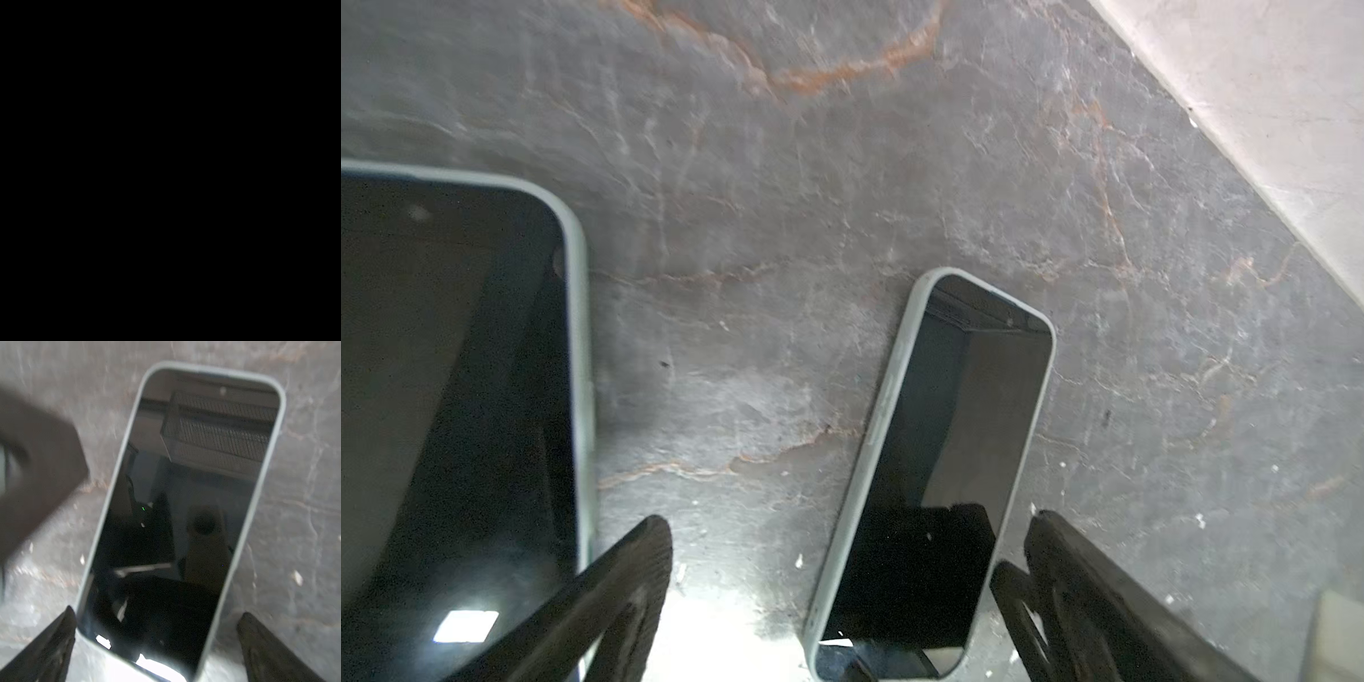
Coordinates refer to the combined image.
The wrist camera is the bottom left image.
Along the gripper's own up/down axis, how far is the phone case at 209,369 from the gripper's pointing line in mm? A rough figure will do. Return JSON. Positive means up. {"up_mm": 107}
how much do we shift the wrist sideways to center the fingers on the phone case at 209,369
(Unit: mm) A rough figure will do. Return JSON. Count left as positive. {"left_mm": -32}
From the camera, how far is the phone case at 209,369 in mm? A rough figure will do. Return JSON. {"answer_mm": 110}
